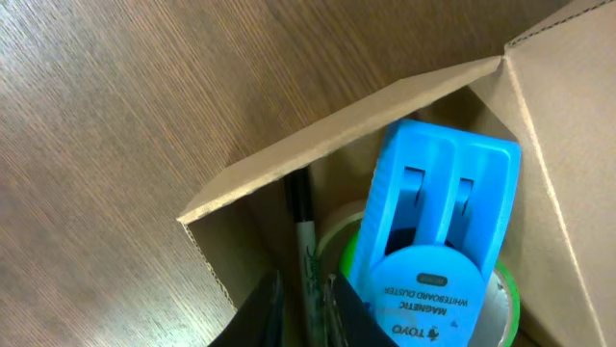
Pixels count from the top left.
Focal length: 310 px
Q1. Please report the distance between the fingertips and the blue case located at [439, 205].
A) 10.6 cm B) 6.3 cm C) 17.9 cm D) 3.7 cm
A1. B

